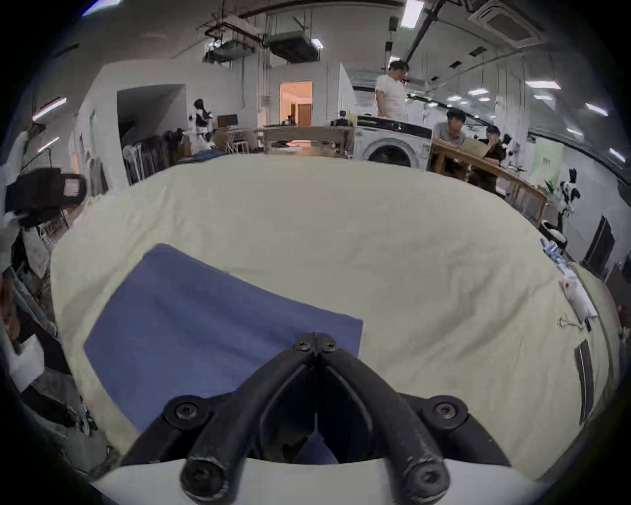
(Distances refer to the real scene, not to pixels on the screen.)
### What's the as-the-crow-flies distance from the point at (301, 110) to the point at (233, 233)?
6.82m

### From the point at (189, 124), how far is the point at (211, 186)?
3.67m

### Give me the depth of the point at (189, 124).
2.46m

